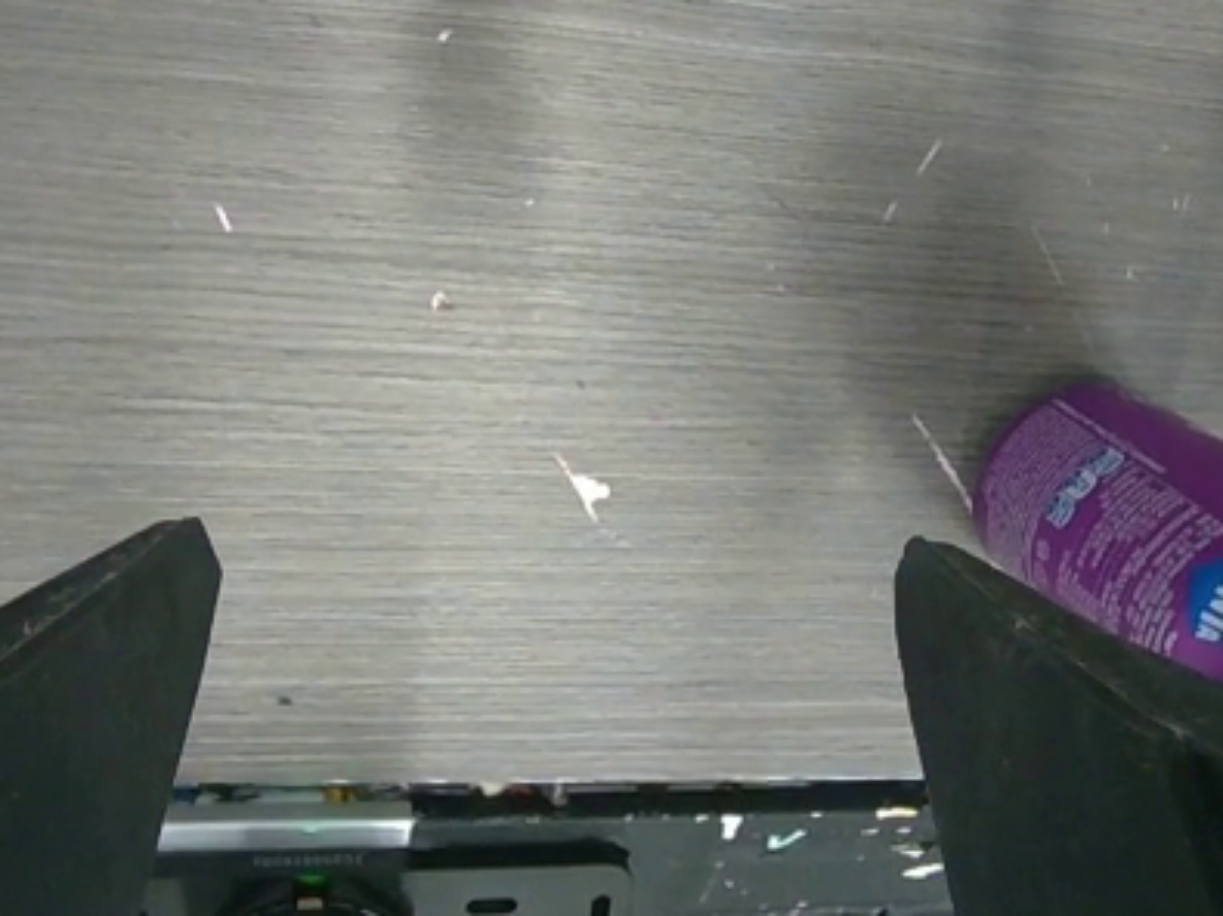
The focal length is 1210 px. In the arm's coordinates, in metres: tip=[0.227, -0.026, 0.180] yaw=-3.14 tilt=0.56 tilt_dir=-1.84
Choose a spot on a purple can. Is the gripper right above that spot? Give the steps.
Purple can: at (1165, 533)
Going straight down, the gripper lands at: (446, 258)
Error right in the picture ≈ 0.159 m
Error up in the picture ≈ -0.051 m
Picture right, in the arm's axes = (cos(yaw), sin(yaw)) = (cos(-3.14), sin(-3.14)) = (-1.000, -0.002)
Picture up, in the arm's axes = (-sin(yaw), cos(yaw)) = (0.002, -1.000)
Move = error right × picture right + error up × picture up = 0.159 × (-1.000, -0.002) + (-0.051) × (0.002, -1.000) = (-0.159, 0.051) m
Goal = tip + move = (0.227, -0.026) + (-0.159, 0.051) = (0.068, 0.025) m
Distance to move = √((-0.159)² + 0.051²) = 0.167 m
Lined up (within 0.02 m)? 0.167 ≥ 0.02, so no
